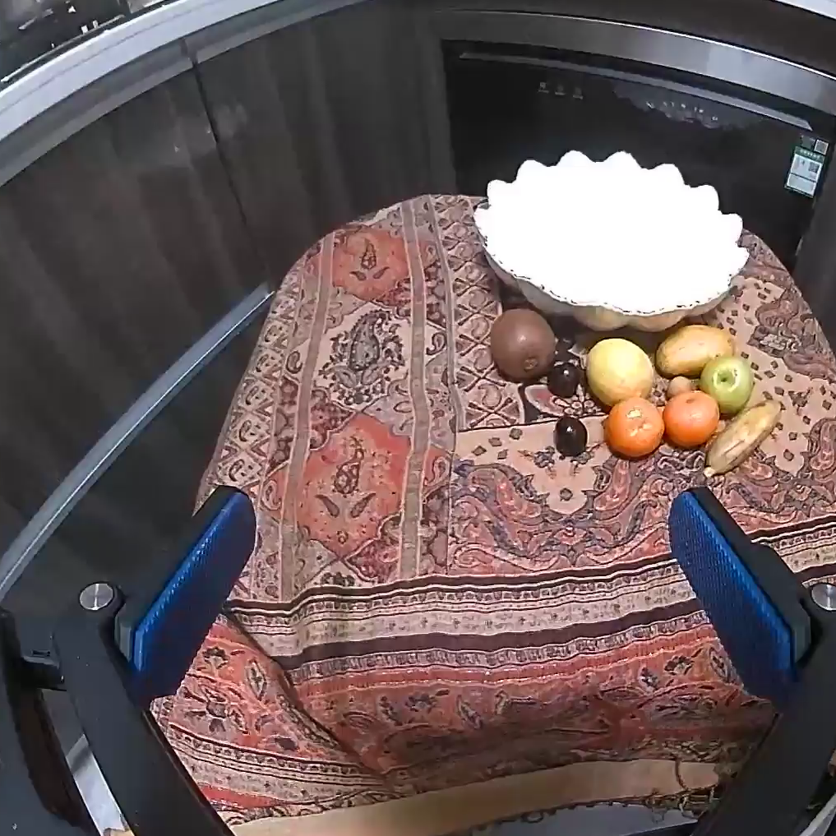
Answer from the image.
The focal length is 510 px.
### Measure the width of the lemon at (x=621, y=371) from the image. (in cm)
It measures about 5.4 cm.

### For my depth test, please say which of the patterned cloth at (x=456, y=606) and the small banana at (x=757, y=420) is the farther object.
The more distant is the small banana.

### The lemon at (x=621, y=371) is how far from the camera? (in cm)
Depth: 38.6 cm.

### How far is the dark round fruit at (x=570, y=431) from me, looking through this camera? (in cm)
Approximately 38.2 cm.

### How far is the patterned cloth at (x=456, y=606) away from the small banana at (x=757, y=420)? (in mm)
The distance is about 275 mm.

